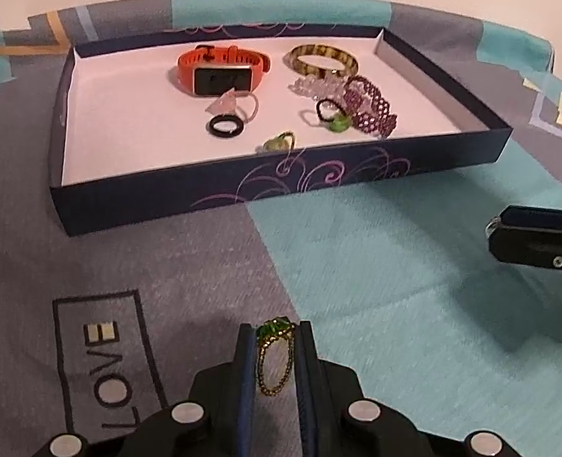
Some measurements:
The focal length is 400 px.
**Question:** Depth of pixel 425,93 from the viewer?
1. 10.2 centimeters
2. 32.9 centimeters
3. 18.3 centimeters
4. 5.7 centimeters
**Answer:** 2

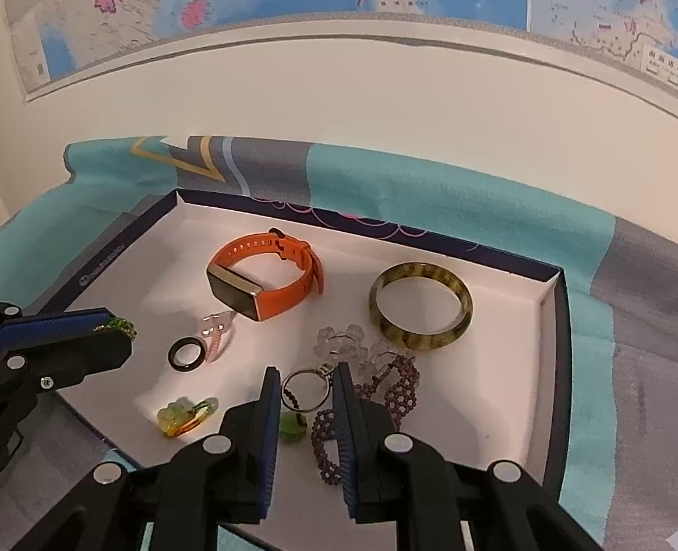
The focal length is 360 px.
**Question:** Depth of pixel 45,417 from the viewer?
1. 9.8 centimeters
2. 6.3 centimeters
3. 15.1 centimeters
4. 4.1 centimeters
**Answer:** 3

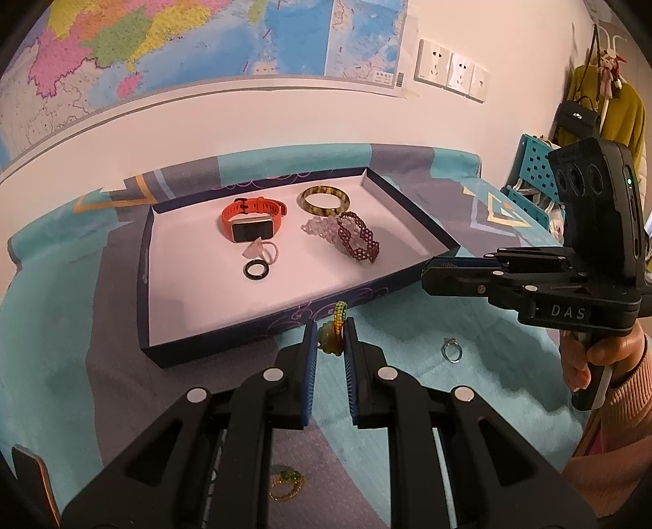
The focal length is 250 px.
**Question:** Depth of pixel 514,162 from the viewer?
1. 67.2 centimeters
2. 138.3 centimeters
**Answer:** 1

